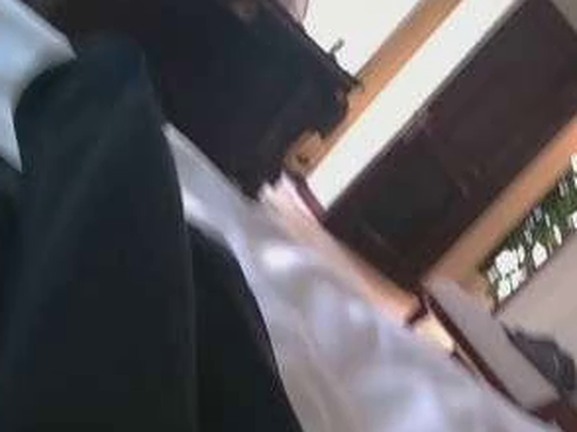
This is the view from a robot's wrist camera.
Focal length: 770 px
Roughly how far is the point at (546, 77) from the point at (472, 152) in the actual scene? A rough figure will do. Somewhere around 0.6 metres.
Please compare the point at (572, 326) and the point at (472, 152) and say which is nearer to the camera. It's the point at (572, 326).
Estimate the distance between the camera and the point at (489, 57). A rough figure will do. Estimated at 4.7 metres.
